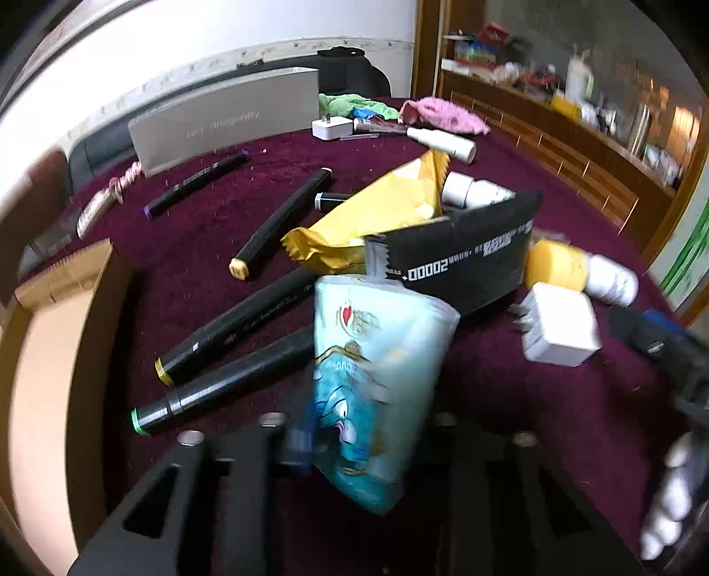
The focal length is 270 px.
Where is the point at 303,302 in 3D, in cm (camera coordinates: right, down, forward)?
(-3.1, 0.2, 15.9)

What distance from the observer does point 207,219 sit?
21.2 centimetres

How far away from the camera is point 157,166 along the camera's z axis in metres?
0.288

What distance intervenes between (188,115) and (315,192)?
0.830 ft

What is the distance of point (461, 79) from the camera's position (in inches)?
33.89

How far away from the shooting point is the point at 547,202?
25.3cm

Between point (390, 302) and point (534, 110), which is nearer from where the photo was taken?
point (390, 302)

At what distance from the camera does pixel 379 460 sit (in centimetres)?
7.1

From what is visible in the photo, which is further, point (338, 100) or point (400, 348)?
point (338, 100)

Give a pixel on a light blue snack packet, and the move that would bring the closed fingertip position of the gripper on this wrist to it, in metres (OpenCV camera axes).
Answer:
(377, 381), offset (0.006, -0.011, -0.056)

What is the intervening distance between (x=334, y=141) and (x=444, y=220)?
297mm

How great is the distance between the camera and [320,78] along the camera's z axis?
104.2cm

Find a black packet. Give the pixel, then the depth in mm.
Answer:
[461, 257], 102 mm

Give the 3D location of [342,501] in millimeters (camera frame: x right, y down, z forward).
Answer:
(-6, 88, 94)

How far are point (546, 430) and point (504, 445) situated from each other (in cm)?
7.8

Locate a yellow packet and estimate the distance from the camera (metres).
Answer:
[377, 213], 0.112 metres

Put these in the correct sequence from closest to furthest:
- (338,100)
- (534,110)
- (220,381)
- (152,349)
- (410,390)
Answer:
(410,390) < (220,381) < (152,349) < (338,100) < (534,110)

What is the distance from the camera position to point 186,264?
178 mm

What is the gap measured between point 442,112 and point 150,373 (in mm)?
489

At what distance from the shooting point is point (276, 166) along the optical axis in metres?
0.273

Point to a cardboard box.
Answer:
(49, 355)

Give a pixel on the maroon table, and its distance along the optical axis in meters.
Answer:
(532, 399), 0.120 meters
